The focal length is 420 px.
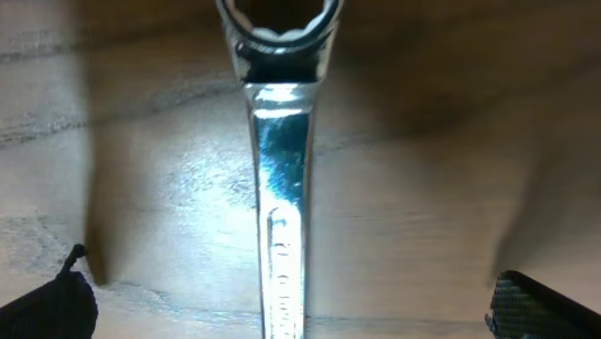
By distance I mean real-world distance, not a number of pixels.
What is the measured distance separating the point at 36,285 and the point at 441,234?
0.322 ft

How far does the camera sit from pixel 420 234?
3.75 inches

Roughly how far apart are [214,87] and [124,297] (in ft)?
0.20

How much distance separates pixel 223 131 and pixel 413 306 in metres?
0.07

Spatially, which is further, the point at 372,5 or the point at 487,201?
the point at 487,201

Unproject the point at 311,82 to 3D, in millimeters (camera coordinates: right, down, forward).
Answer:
(2, -14, 67)

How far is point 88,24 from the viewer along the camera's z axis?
0.07 meters

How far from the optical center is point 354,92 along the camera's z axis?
0.08 m

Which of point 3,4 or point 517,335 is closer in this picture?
point 3,4

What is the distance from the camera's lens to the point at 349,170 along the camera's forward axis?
0.09 metres

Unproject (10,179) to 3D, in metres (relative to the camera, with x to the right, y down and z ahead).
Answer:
(-0.060, 0.002, 0.084)

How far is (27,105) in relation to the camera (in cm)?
7.6

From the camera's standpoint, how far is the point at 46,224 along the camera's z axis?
91mm

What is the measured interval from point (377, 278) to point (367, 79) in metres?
0.05

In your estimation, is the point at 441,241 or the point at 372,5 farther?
the point at 441,241

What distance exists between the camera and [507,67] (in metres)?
0.07

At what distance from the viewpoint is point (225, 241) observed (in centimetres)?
9.5

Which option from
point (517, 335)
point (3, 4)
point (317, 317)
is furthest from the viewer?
point (317, 317)

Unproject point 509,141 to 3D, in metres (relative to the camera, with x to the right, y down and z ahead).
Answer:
(0.041, -0.006, 0.083)

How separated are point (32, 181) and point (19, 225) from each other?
1.4cm

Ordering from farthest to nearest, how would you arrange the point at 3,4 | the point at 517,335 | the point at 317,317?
the point at 317,317, the point at 517,335, the point at 3,4

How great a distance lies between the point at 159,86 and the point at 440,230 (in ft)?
0.22

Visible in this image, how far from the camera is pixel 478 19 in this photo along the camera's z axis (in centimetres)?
7.0
